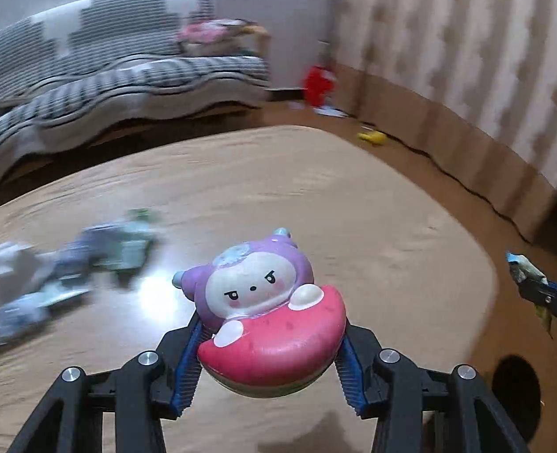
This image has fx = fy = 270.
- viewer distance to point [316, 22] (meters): 1.777
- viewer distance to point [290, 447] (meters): 0.148
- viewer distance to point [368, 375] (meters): 0.067
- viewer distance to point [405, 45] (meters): 1.447
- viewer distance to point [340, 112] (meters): 2.105
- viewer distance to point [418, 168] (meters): 1.575
